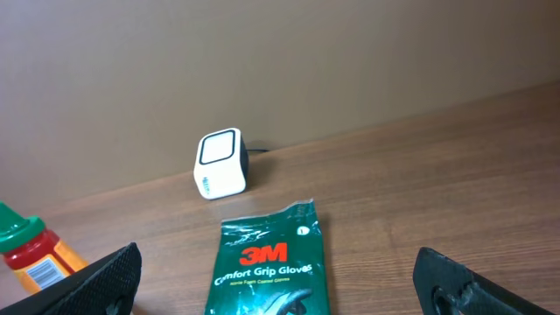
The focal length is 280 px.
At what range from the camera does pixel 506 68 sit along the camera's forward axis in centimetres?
54.0

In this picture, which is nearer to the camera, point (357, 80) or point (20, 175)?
point (357, 80)

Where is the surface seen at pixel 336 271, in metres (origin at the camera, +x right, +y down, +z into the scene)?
(0.064, 0.125, 0.308)

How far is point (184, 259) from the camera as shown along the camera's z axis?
402 mm

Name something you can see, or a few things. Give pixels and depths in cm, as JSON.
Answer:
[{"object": "white barcode scanner", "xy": [219, 164], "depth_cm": 50.9}]

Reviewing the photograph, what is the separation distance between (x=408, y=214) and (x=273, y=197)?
0.688 ft

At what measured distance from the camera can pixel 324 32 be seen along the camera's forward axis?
0.531 meters

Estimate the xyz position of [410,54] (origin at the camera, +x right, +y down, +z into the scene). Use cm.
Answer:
(25.5, -19.5, 54.0)

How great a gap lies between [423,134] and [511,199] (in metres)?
0.208

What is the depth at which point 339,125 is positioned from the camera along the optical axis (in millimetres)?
614

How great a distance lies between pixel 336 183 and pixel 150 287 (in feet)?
1.002

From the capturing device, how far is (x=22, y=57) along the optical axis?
1.933 ft

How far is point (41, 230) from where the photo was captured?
286 millimetres

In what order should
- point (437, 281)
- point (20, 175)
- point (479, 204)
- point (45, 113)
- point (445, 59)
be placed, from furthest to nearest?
point (20, 175), point (45, 113), point (445, 59), point (479, 204), point (437, 281)

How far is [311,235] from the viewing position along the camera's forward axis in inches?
13.54

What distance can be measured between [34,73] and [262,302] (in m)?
0.682

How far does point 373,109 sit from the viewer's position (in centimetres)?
59.3

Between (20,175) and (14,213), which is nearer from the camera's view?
(14,213)
